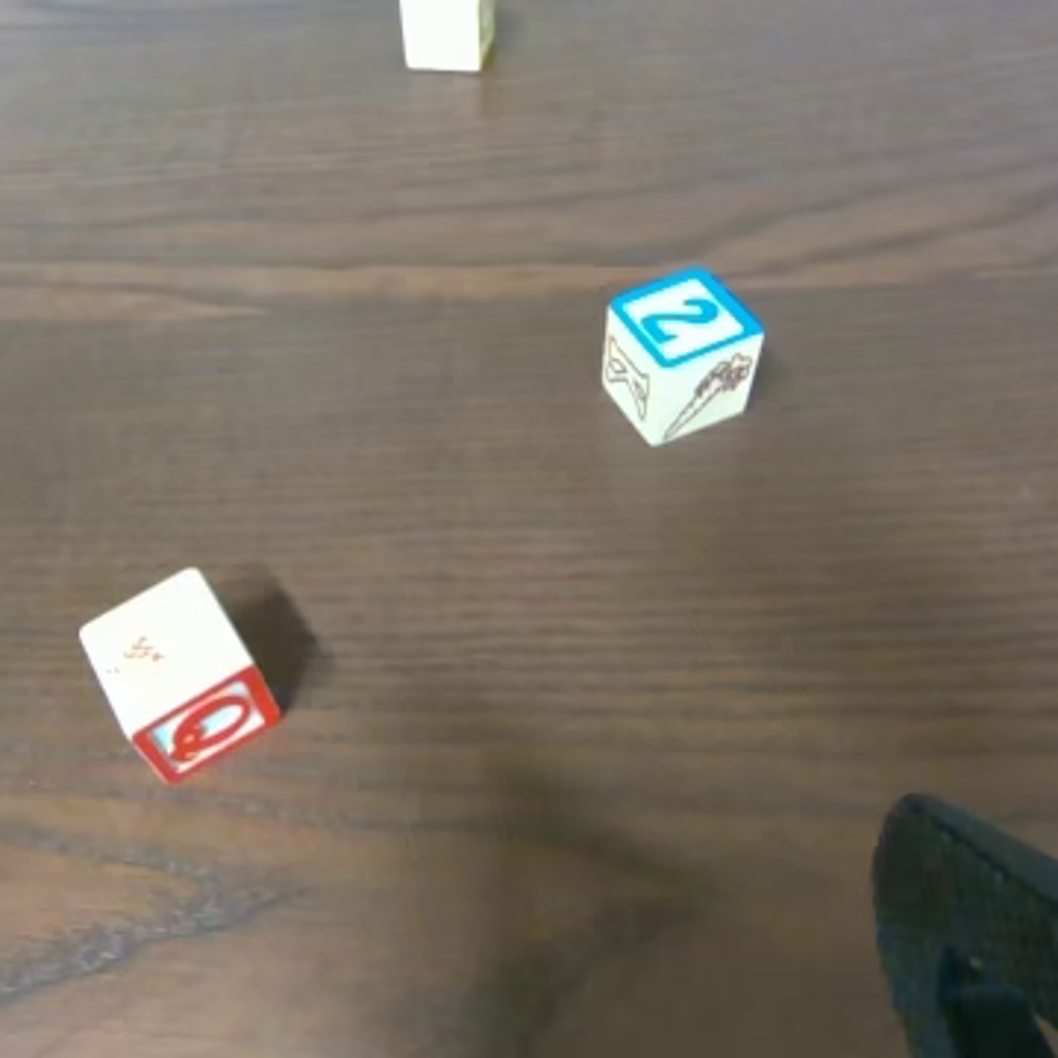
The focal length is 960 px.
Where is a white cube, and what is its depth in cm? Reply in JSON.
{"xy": [683, 348], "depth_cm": 23.7}
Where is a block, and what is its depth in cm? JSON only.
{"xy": [174, 665], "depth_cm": 20.6}
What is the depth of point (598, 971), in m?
0.186
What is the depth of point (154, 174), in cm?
36.2
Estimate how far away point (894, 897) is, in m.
0.089
